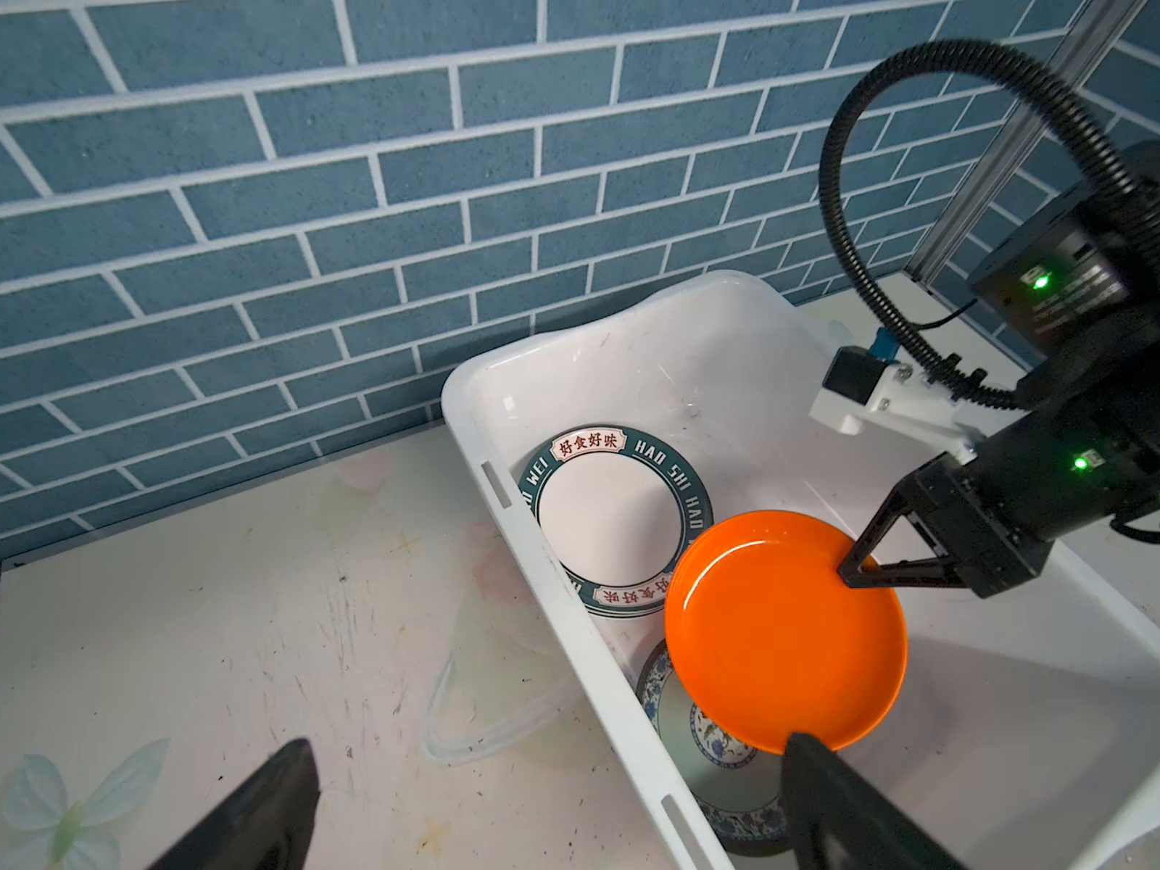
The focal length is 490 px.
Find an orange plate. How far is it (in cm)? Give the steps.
Position in the image: (789, 647)
Endpoints: (697, 704), (844, 585)
Apparent size = sqrt((844 - 697)^2 + (704 - 585)^2) = 189 px
Physical size ≈ 12.4 cm
Depth = focal length * physical size / apparent size = 490 * 12.4 / 189 = 32.1 cm
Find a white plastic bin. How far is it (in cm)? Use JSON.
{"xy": [1045, 741], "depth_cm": 31.4}
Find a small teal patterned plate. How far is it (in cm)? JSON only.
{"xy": [731, 774], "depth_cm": 36.5}
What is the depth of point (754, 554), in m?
0.35
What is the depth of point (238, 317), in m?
0.38
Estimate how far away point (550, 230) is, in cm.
44.1
